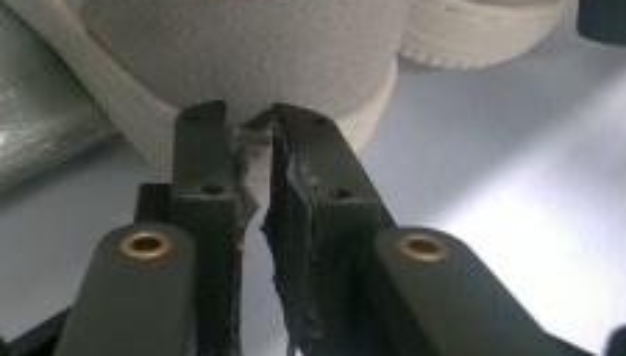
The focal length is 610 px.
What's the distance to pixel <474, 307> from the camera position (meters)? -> 0.066
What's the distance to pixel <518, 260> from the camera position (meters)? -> 0.167
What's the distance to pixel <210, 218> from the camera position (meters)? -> 0.077
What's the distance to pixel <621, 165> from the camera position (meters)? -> 0.199
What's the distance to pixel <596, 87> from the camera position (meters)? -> 0.215
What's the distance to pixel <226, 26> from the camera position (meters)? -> 0.088
